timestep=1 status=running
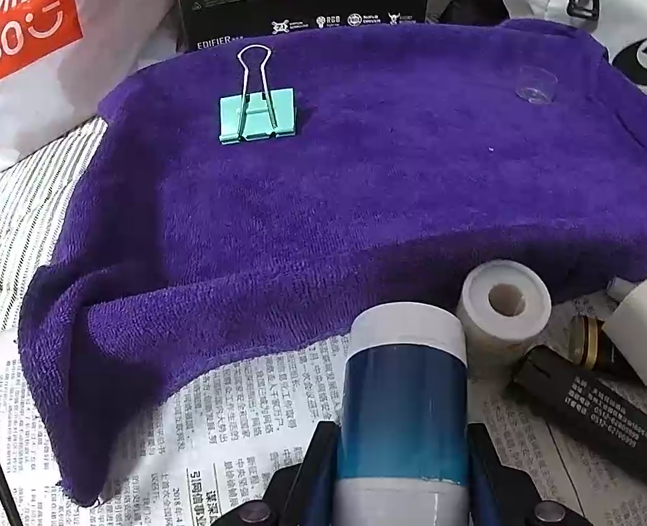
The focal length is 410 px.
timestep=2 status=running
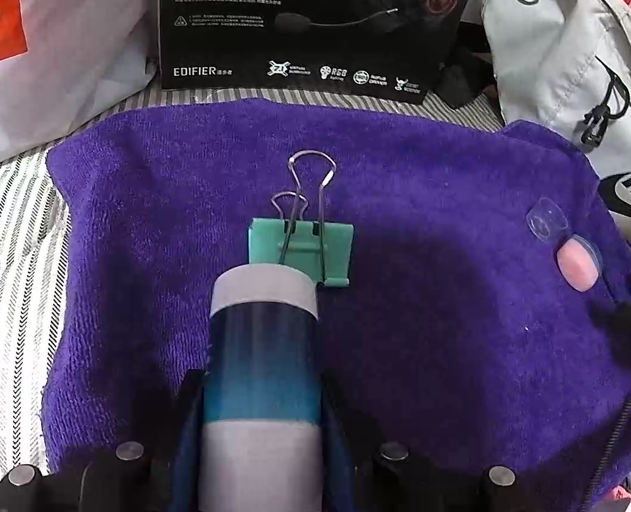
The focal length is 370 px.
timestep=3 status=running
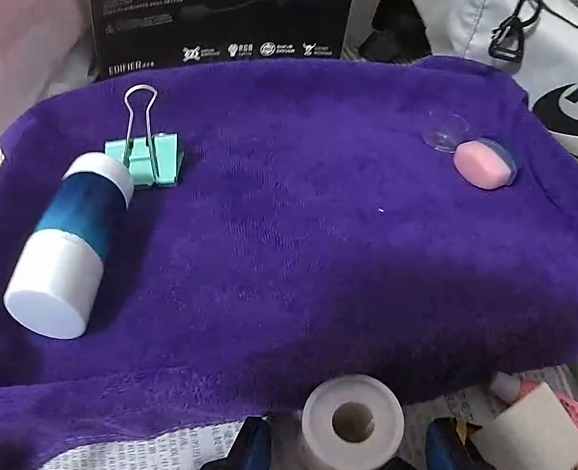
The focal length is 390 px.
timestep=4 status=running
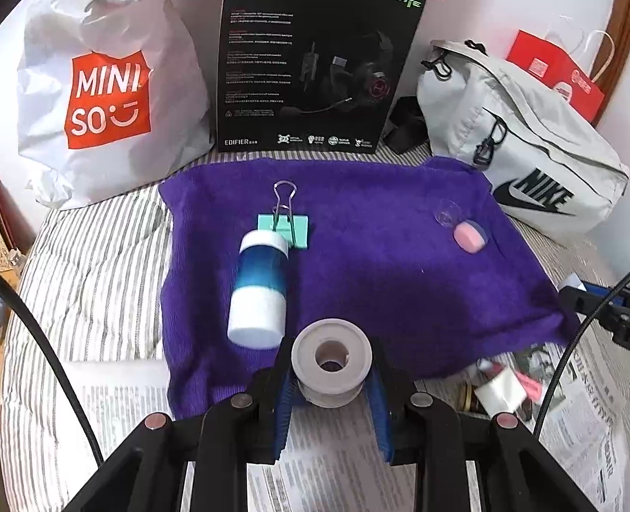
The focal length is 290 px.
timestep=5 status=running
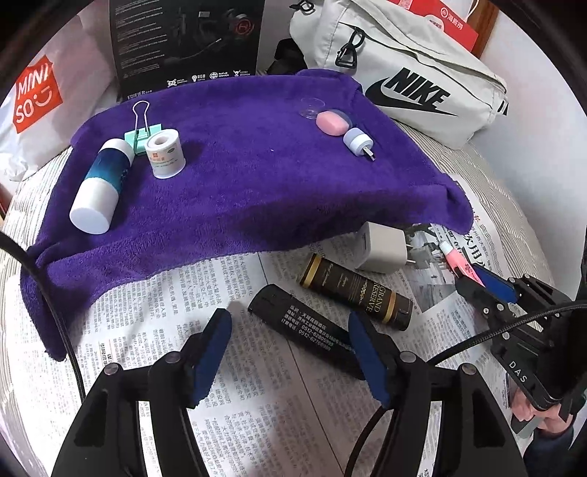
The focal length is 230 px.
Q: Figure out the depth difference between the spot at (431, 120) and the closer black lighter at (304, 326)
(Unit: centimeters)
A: 12.5
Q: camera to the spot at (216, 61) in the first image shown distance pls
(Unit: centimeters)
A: 24.2
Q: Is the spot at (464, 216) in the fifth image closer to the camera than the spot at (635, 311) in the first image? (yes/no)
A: No.
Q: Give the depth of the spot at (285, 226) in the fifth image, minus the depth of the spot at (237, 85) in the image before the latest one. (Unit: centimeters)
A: -14.0
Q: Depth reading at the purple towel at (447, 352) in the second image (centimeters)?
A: 15.1
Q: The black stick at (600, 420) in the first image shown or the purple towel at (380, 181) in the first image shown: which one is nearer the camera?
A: black stick
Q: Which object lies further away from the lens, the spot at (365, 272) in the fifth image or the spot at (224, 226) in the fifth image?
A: spot at (365, 272) in the fifth image
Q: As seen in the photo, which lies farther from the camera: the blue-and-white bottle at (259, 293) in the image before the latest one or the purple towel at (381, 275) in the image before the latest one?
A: purple towel
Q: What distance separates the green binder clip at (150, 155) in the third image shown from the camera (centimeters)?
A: 19.2
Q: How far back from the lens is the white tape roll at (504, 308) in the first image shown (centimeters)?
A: 11.8
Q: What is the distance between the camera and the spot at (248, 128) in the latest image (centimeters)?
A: 19.6
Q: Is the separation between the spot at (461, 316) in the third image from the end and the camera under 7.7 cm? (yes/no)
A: No.
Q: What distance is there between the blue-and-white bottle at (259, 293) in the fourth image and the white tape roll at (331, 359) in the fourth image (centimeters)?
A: 7.9
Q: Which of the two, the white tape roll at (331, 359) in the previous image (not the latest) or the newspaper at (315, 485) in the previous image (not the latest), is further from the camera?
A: newspaper
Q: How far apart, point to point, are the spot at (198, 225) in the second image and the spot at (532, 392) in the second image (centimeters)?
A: 17.8
